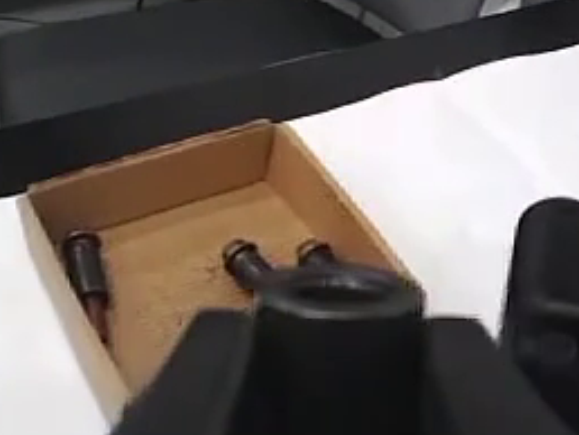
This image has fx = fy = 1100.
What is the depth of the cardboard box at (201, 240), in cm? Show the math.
Physical size ≈ 16.0 cm
Endpoints: (59, 309), (331, 177)
Size in the image = √((331 - 59)² + (309 - 177)²) = 302 px
Distance = focal length · physical size / size in the image = 1100 · 16.0 / 302 = 58.3 cm
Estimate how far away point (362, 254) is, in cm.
57.6
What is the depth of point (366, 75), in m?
0.76
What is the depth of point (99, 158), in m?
0.67
